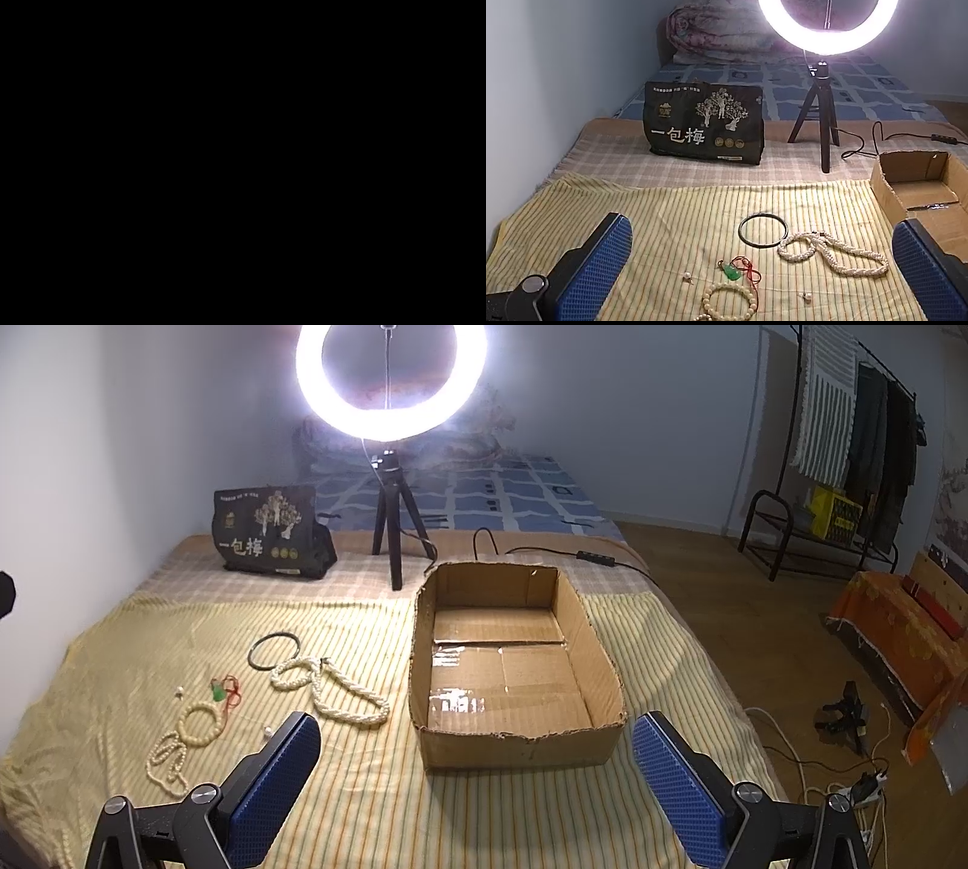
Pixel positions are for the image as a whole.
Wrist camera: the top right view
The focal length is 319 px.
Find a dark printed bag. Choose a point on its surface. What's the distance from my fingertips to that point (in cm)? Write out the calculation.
Where the fingertips would meet: pixel (757, 211), depth ≈ 13.1 cm
Dark printed bag: pixel (704, 125), depth ≈ 59.5 cm
Ahead = object depth - fingertip depth = 59.5 - 13.1 = 46.4 cm
Right of the fingertips ≈ -10.0 cm
Down from the fingertips ≈ -4.0 cm
Straight-line distance = sqrt(ahead^2 + right^2 + down^2) = sqrt(46.4^2 + (-10.0)^2 + (-4.0)^2) = 47.6 cm
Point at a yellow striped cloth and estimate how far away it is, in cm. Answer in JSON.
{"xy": [654, 215], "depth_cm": 45.9}
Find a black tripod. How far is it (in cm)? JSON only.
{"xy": [824, 99], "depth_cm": 59.2}
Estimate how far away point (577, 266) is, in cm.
7.3
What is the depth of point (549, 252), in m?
0.357
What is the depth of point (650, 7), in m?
1.117
